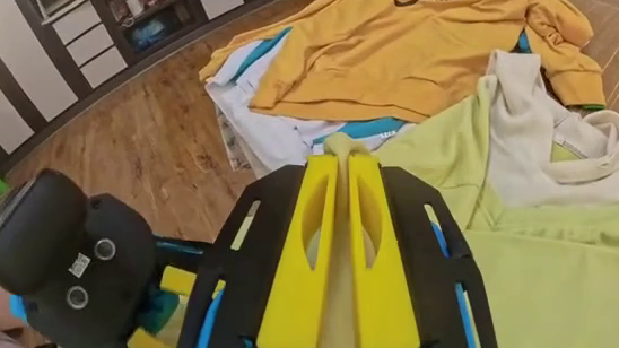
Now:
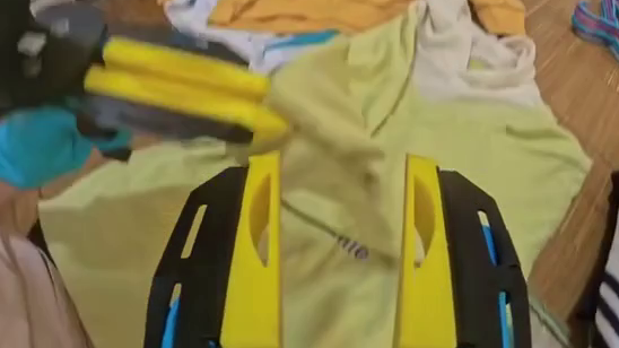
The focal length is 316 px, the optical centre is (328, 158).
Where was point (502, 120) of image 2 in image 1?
[596, 225]
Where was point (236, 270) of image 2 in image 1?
moved
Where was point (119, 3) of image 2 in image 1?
[170, 69]
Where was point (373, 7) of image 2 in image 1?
[434, 85]
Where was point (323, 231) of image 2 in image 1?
out of view
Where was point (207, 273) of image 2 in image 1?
on the gripper
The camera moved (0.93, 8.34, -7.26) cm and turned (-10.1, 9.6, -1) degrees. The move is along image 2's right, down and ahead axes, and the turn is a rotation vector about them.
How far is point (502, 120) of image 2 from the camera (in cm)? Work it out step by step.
Match in image 1: (596, 225)
Lens distortion: too large to triangulate
Depth ≈ 42.2 cm
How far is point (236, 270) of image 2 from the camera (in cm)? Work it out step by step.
Match in image 1: it moved, so can't triangulate
Depth ≈ 7.4 cm
